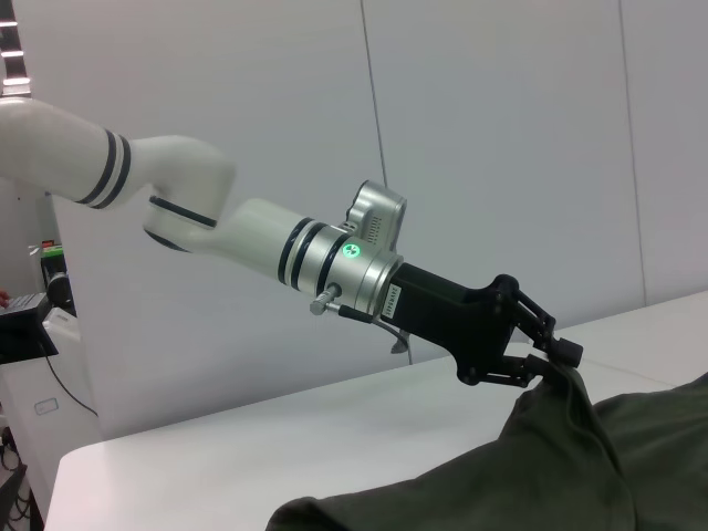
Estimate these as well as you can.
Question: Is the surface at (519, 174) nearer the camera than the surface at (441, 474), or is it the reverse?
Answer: surface at (441, 474)

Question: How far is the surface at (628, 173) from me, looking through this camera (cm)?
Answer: 101.6

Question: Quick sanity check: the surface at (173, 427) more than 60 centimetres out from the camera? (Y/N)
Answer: Y.

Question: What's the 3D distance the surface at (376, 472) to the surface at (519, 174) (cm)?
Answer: 53.1

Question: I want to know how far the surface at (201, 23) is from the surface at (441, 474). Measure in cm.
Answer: 58.2

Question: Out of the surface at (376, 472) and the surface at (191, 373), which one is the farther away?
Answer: surface at (191, 373)

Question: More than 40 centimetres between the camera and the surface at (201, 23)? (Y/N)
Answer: Y.

